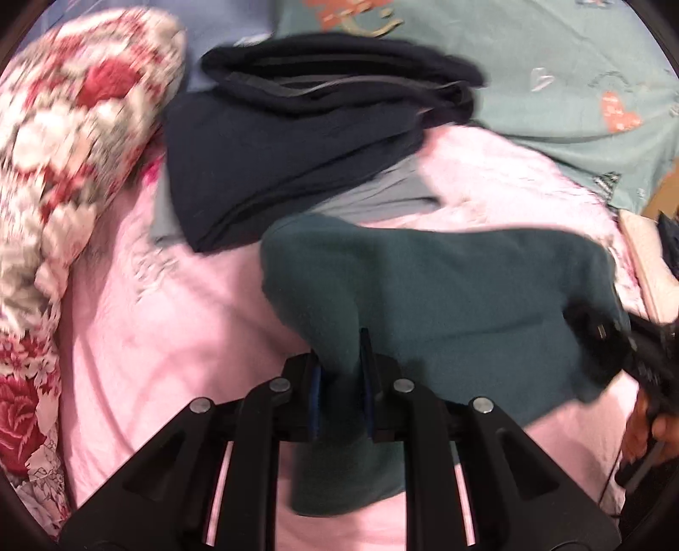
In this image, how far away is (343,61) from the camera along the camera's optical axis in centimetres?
16.1

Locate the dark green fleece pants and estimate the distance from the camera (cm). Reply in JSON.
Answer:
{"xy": [446, 288], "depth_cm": 14.8}

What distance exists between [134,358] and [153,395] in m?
0.029

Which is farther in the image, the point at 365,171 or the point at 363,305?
the point at 365,171

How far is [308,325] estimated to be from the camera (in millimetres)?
107

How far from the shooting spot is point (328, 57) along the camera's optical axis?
6.18 inches

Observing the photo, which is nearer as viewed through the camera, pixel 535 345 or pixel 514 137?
pixel 535 345

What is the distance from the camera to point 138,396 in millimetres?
115

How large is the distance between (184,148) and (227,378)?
6.34 inches

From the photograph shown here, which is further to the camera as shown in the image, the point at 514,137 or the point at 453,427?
the point at 514,137

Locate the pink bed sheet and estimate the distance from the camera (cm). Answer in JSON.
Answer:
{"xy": [170, 348], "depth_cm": 13.6}

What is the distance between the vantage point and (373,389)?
0.077 meters

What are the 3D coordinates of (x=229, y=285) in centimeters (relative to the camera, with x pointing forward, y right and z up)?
(16.6, -7.4, -1.1)

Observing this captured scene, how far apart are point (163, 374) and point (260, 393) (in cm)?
10.6

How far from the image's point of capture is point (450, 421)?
0.064 m

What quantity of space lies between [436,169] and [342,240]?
0.195 metres

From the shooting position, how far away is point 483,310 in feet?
0.485

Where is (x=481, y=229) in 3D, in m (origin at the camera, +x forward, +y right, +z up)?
(0.228, 0.139, 0.039)

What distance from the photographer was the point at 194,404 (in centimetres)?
6.4
